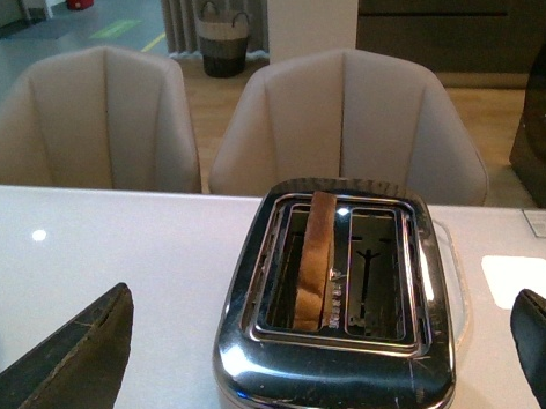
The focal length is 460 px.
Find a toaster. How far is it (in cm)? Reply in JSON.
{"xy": [336, 370], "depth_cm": 26.7}
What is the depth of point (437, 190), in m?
0.838
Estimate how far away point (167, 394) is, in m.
0.471
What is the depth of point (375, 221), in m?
0.410
